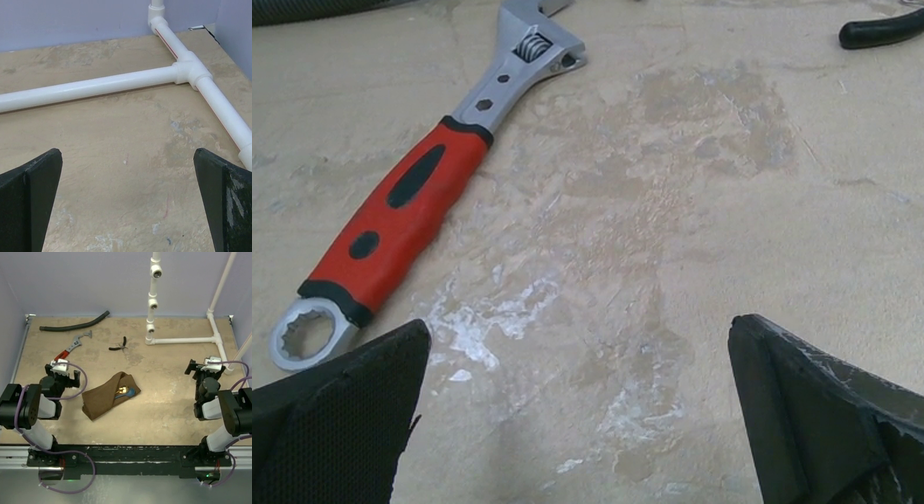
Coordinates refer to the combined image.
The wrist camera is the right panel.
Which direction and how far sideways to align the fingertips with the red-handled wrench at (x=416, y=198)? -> left by 7.9 cm
